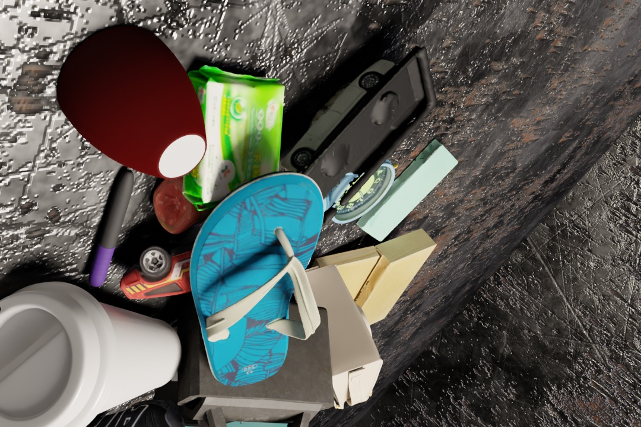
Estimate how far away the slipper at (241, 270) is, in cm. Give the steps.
Edges: (283, 172), (224, 385)
Real size across the line of sight ≈ 20.6 cm
Apparent size = √((283 - 224)² + (385 - 172)²) = 221 px
Focal length ≈ 540 px
Distance = focal length · real size / apparent size = 540 · 20.6 / 221 = 50.3 cm
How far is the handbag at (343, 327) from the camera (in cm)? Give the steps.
Edges: (332, 264), (361, 402)
Real size across the line of sight ≈ 22.4 cm
Apparent size = √((361 - 332)² + (402 - 264)²) = 141 px
Distance = focal length · real size / apparent size = 540 · 22.4 / 141 = 85.8 cm
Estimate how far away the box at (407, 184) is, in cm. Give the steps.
Edges: (447, 149), (367, 233)
Real size across the line of sight ≈ 19.6 cm
Apparent size = √((447 - 367)² + (233 - 149)²) = 116 px
Distance = focal length · real size / apparent size = 540 · 19.6 / 116 = 91.2 cm
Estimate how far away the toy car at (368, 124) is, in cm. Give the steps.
Edges: (425, 48), (310, 178)
Real size across the line of sight ≈ 18.3 cm
Apparent size = √((425 - 310)² + (178 - 48)²) = 174 px
Distance = focal length · real size / apparent size = 540 · 18.3 / 174 = 56.8 cm
